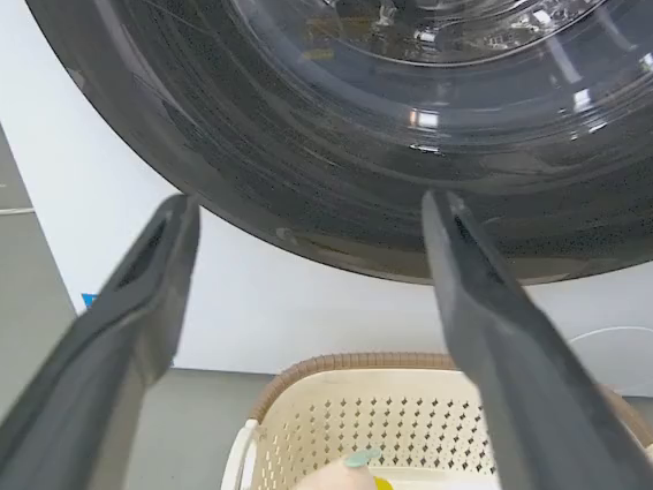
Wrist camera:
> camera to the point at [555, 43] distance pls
350 mm
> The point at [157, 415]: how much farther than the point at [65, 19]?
299 mm
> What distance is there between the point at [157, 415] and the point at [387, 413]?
239 mm
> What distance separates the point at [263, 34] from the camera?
333 mm
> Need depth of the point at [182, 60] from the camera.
309 mm
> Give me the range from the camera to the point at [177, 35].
301 mm
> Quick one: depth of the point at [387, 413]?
493 mm
